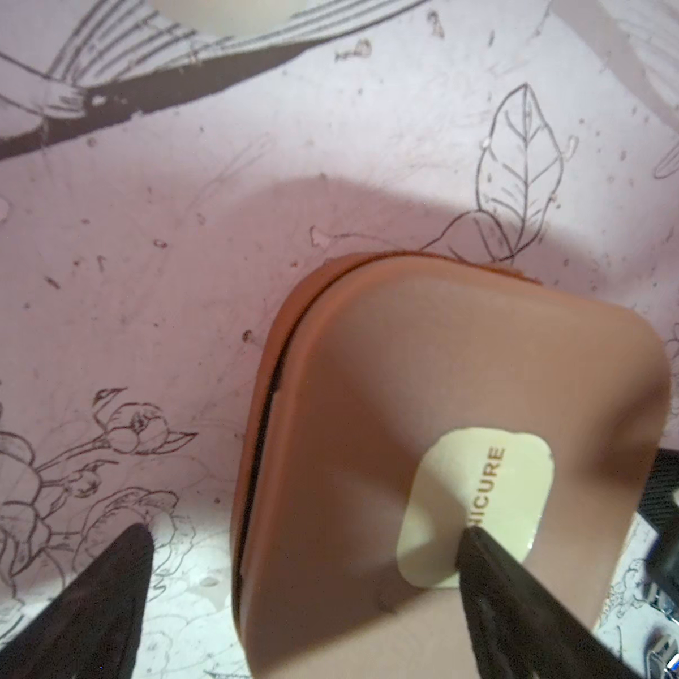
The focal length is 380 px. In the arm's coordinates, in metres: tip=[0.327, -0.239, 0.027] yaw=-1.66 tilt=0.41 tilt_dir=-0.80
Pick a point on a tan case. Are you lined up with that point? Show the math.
Tan case: at (413, 347)
Spot straight below the gripper: (307, 550)
Offset right in the image ≈ 0.019 m
Offset up in the image ≈ 0.050 m
Image right, in the arm's axes = (cos(yaw), sin(yaw)) = (cos(-1.66), sin(-1.66)) = (-0.089, -0.996)
Image up, in the arm's axes = (-sin(yaw), cos(yaw)) = (0.996, -0.089)
Move = offset right × image right + offset up × image up = 0.019 × (-0.089, -0.996) + 0.050 × (0.996, -0.089) = (0.048, -0.023) m
New position = tip + move = (0.327, -0.239) + (0.048, -0.023) = (0.375, -0.262) m
Distance to move = √(0.048² + (-0.023)²) = 0.053 m
Lined up (within 0.02 m)? 0.053 ≥ 0.02, so no
